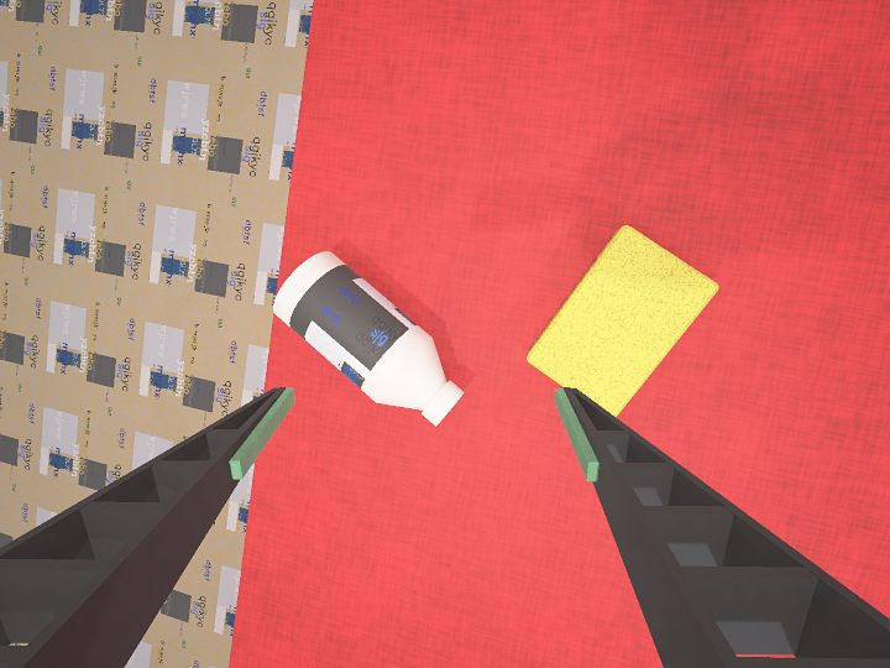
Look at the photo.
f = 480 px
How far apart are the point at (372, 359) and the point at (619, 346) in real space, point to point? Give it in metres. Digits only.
0.155
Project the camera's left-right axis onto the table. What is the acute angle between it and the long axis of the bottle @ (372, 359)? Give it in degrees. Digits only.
39
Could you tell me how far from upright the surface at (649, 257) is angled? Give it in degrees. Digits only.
90
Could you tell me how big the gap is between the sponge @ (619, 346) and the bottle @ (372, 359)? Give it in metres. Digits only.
0.048
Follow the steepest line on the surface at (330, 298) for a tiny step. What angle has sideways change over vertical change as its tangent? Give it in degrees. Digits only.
65
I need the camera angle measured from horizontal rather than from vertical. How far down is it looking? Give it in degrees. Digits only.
77
